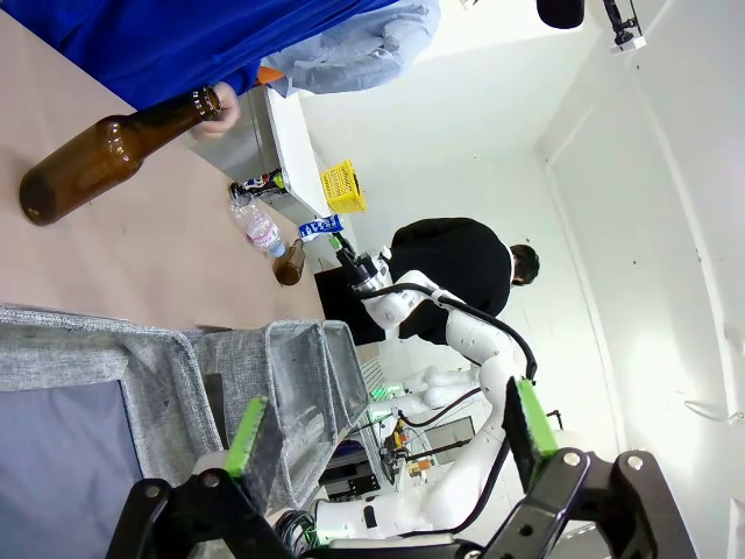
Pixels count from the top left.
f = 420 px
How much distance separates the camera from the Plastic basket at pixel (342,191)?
226.5 centimetres
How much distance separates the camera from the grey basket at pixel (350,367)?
106.6 centimetres
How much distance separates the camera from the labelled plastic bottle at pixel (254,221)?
76.6 centimetres
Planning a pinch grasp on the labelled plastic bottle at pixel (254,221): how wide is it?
5.8 centimetres
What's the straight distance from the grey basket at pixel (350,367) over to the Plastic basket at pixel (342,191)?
140.5 centimetres
